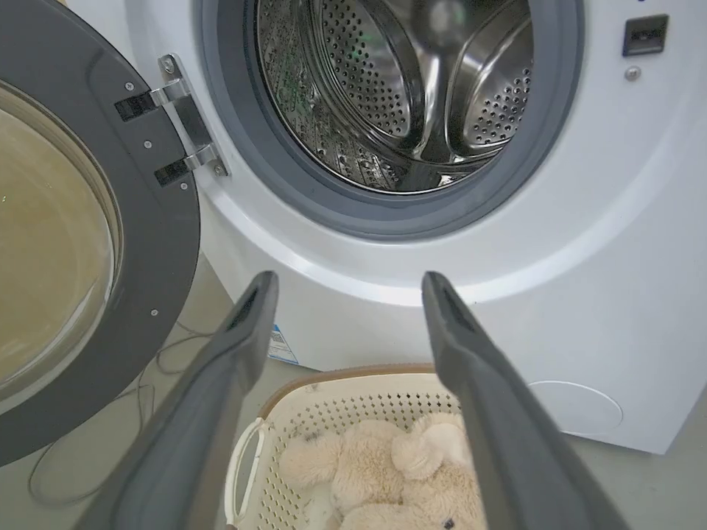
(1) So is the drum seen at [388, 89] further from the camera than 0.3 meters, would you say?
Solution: Yes
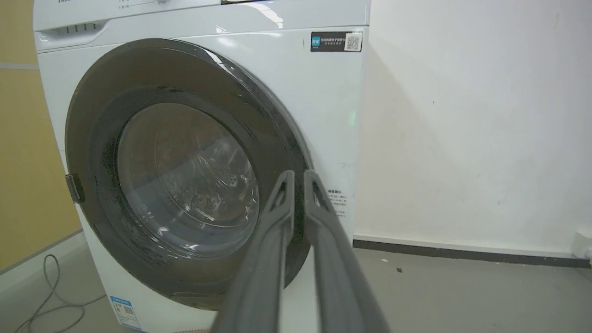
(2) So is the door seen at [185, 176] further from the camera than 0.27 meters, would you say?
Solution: Yes
